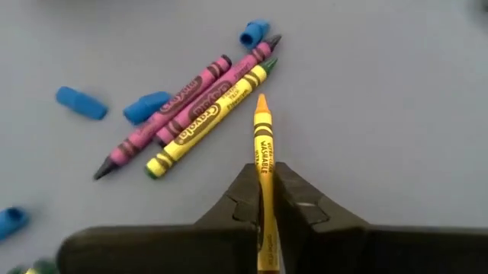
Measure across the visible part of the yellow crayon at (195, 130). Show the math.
Actual span ≈ 9.0 cm
Edge pixels: (148, 174), (274, 58)
Span in the image = √((274 - 148)² + (174 - 58)²) = 171 px
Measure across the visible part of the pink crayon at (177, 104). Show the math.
Actual span ≈ 9.2 cm
Edge pixels: (94, 179), (229, 58)
Span in the image = √((229 - 94)² + (179 - 58)²) = 181 px
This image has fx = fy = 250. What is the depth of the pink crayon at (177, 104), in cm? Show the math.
Distance = focal length · actual span / span in the image = 250 · 9.2 / 181 = 12.7 cm
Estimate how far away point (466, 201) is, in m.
0.11
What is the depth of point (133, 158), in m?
0.13
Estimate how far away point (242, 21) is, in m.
0.15
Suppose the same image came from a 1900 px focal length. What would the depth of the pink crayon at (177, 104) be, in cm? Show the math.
Distance = focal length · actual span / span in the image = 1900 · 9.2 / 181 = 96.6 cm
